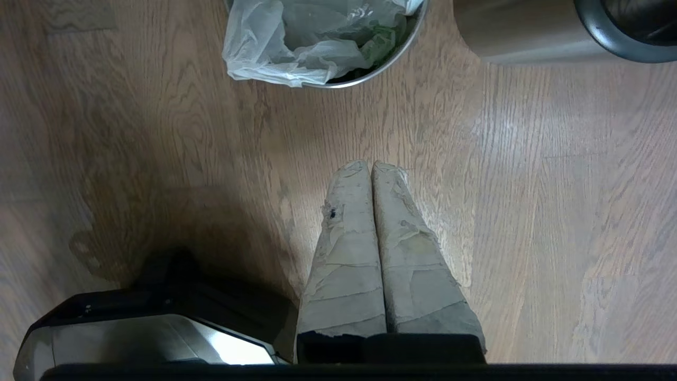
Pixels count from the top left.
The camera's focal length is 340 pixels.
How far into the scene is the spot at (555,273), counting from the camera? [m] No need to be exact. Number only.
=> 0.79
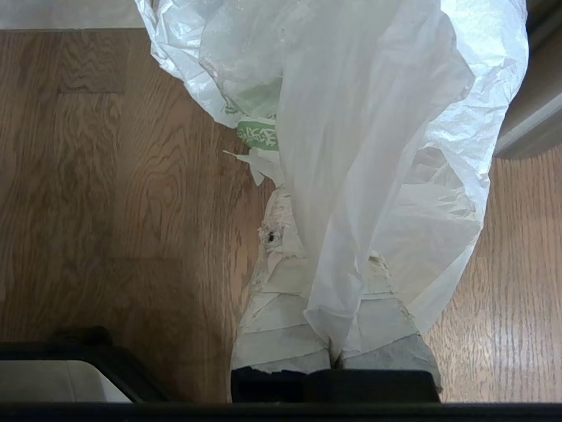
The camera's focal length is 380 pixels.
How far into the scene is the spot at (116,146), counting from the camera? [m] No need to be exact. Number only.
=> 0.69
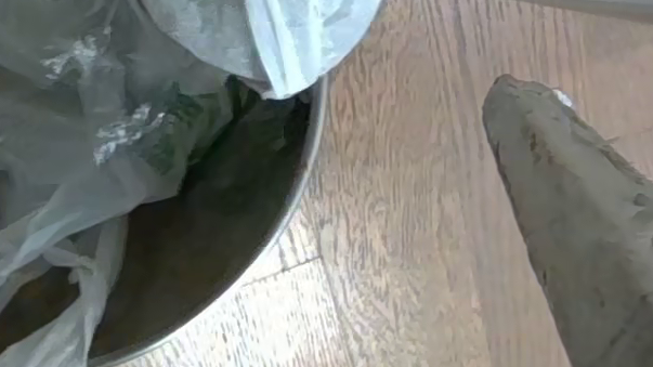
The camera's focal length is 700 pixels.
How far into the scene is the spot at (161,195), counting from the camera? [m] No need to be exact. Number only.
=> 0.28
